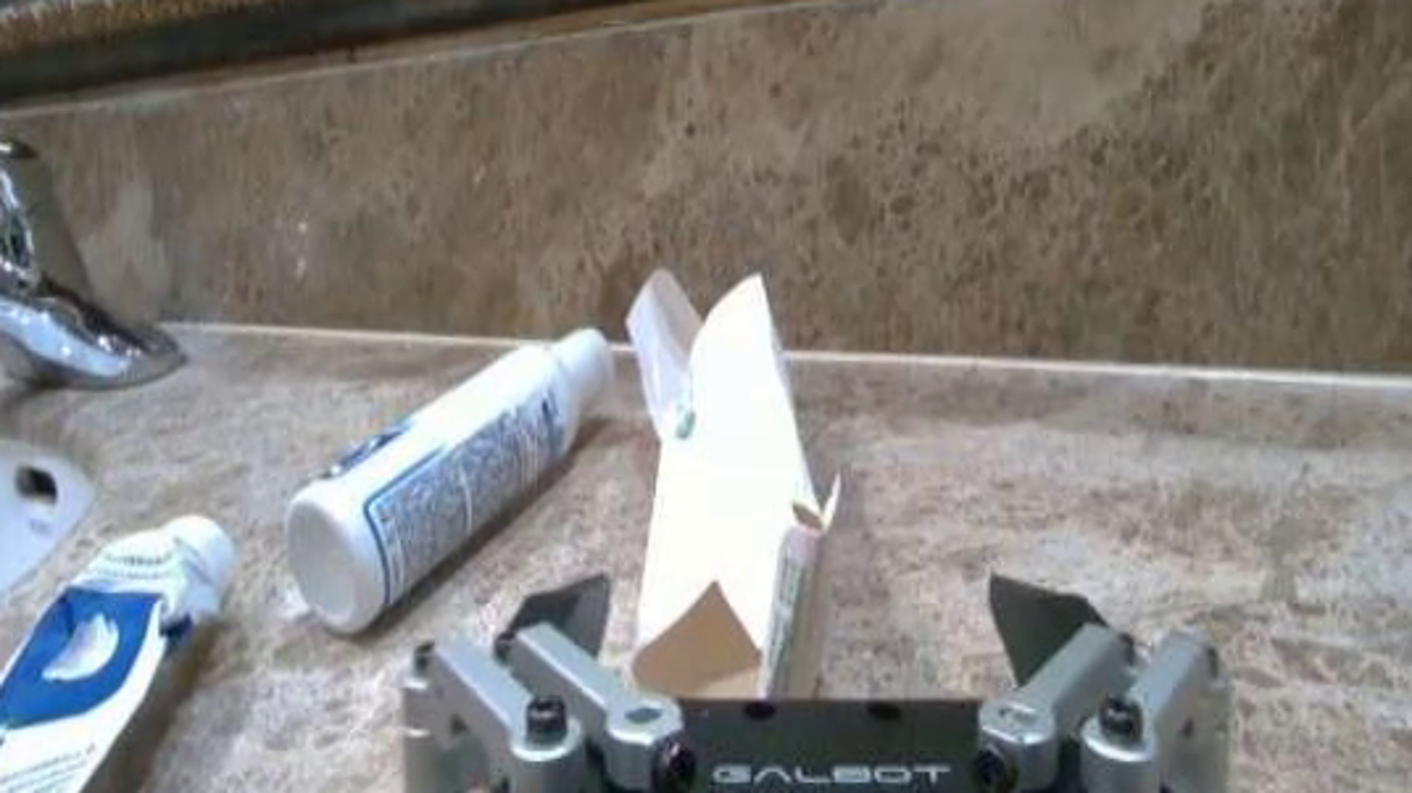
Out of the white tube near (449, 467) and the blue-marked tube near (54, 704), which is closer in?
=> The blue-marked tube
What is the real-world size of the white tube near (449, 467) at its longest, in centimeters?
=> 13.8 centimeters
